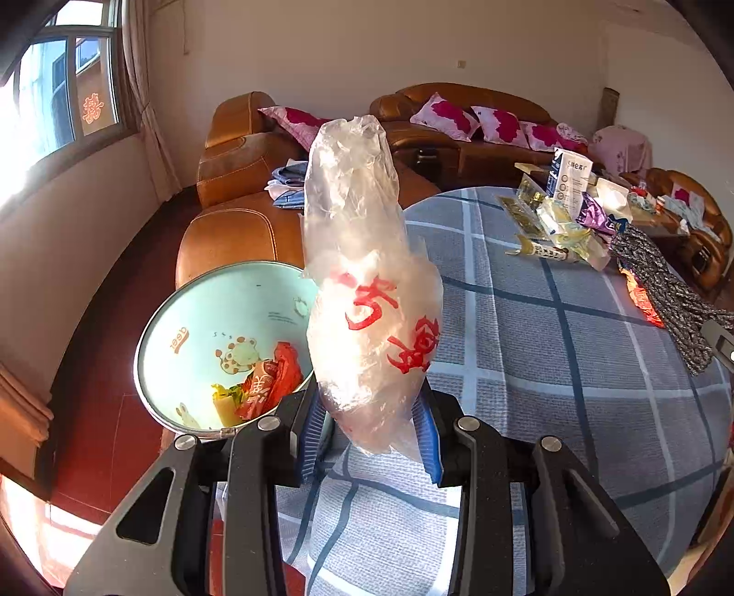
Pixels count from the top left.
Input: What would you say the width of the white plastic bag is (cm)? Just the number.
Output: 4.4
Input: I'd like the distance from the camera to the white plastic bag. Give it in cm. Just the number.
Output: 8.9
